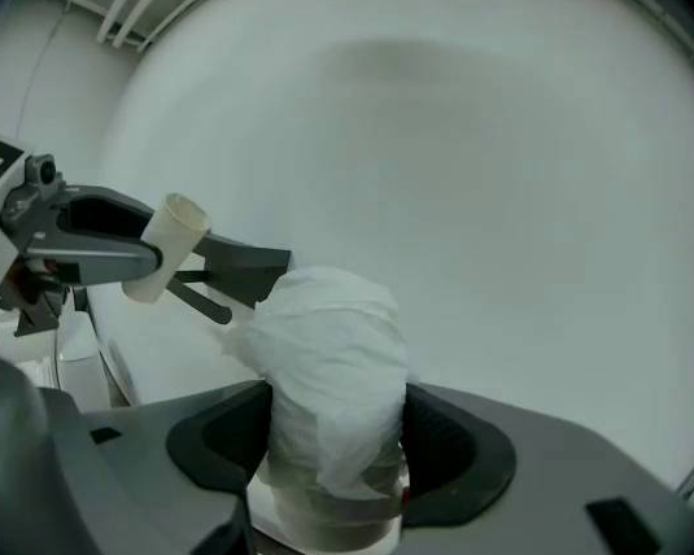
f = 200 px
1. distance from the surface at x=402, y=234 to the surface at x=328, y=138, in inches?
5.8
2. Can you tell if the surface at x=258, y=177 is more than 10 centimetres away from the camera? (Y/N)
Y
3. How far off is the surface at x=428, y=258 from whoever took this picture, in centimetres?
19.1
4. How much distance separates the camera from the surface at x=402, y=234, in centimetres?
19.6
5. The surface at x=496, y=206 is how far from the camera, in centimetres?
16.6
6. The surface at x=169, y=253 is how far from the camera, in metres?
0.117
